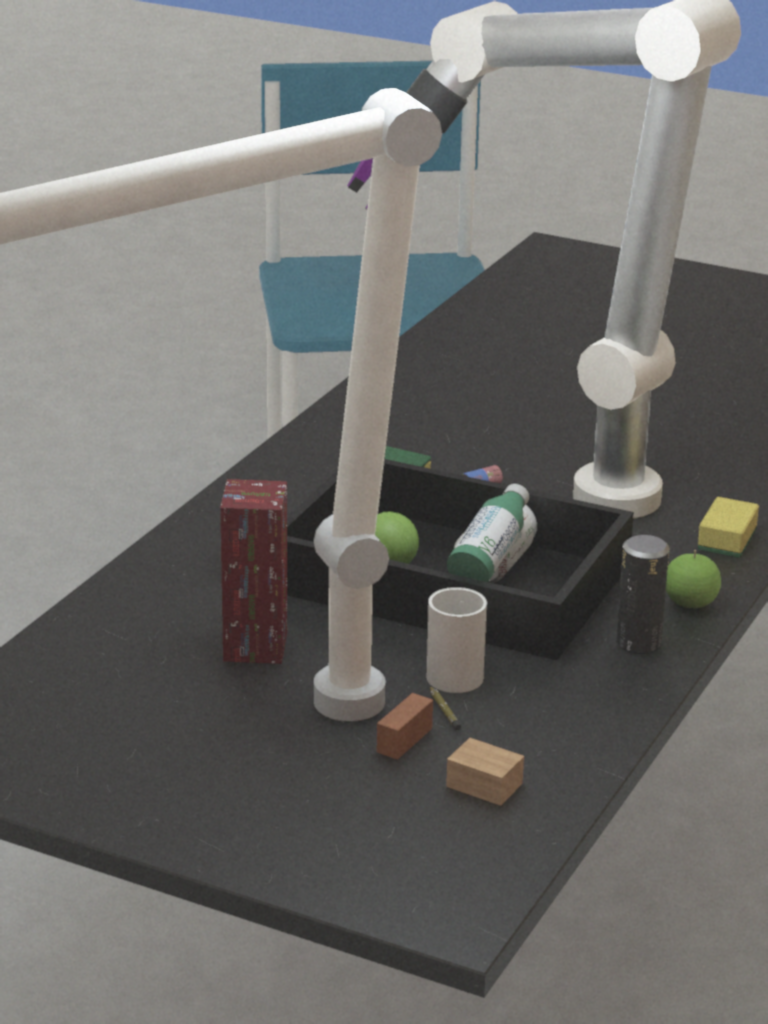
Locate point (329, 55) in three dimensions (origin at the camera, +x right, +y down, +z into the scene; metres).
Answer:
(-0.177, -1.480, 7.419)

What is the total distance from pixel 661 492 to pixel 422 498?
1.059 feet

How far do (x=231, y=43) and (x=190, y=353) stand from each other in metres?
2.576

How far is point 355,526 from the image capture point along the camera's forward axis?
2.442 meters

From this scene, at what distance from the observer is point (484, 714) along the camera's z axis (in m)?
2.556

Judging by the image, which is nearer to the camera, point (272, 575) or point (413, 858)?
point (413, 858)

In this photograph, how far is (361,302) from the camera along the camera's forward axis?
7.701 feet

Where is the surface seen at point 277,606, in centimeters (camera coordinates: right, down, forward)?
(-12.2, 10.8, 261.1)

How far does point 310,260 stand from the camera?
14.748ft

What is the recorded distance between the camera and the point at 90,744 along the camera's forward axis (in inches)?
97.98

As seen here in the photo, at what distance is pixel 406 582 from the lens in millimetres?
2707

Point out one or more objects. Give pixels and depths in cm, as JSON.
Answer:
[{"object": "mug", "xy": [456, 640], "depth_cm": 256.5}, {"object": "block", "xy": [404, 726], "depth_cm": 246.5}]

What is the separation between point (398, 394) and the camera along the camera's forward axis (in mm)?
3325

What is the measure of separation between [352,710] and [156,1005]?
864 mm

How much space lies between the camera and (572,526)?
9.421 feet

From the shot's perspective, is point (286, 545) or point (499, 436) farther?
point (499, 436)

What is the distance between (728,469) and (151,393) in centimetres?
215.8

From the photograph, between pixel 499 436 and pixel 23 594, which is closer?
pixel 499 436
